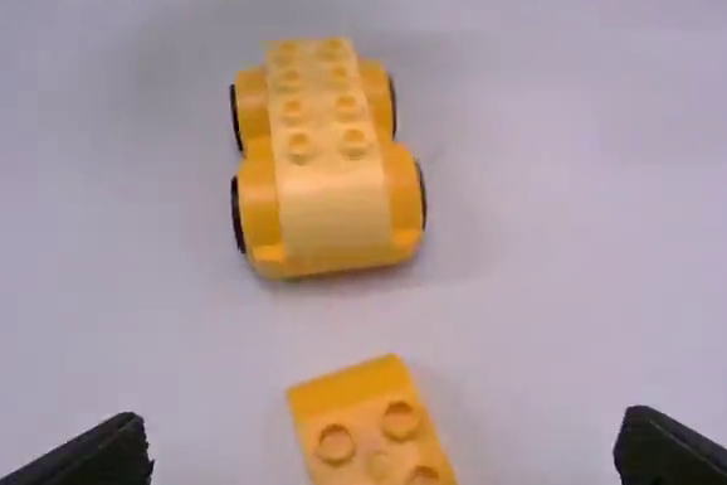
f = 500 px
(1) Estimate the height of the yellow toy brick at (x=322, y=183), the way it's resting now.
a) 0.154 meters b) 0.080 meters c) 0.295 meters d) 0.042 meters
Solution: d
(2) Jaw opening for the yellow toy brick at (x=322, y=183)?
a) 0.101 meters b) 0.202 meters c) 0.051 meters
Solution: c
